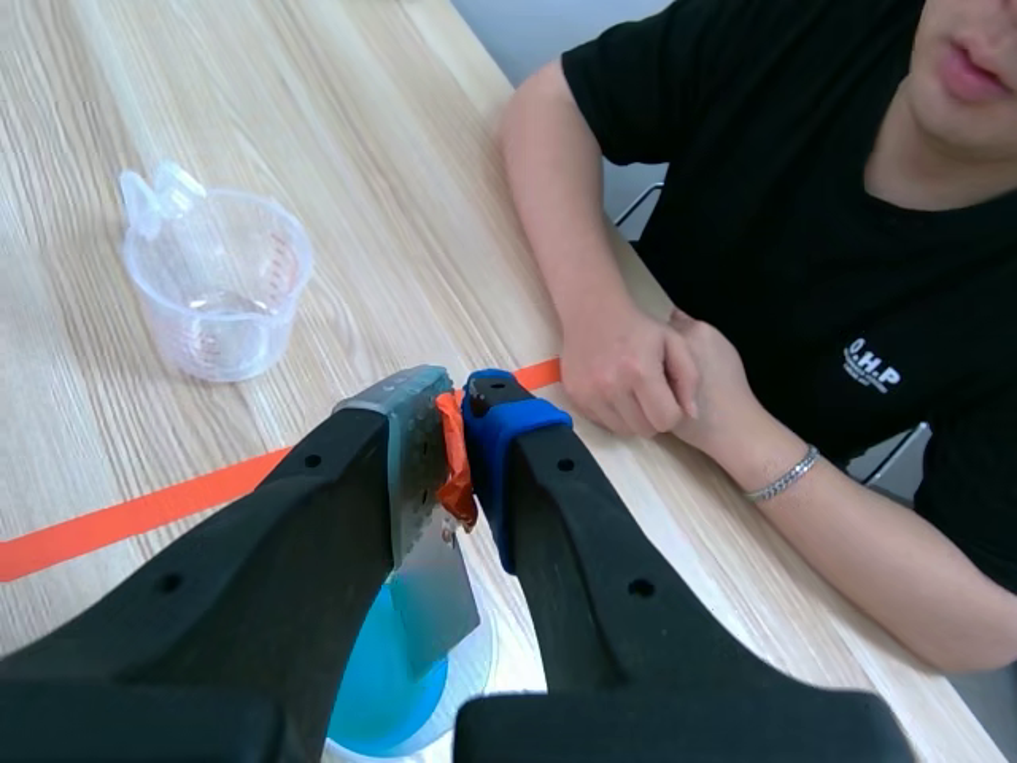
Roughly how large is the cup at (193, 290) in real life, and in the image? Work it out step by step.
Actual size ≈ 10.9 cm
Edge pixels: (169, 363), (227, 189)
Apparent size = √((227 - 169)² + (363 - 189)²) = 183 px
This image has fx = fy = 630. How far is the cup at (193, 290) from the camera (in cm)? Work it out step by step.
Depth = focal length × actual size / apparent size = 630 × 10.9 / 183 = 37.5 cm
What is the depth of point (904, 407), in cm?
52.0
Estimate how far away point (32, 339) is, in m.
0.36
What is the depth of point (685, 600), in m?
0.07
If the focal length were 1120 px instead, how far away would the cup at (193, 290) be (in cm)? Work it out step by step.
Depth = focal length × actual size / apparent size = 1120 × 10.9 / 183 = 66.7 cm
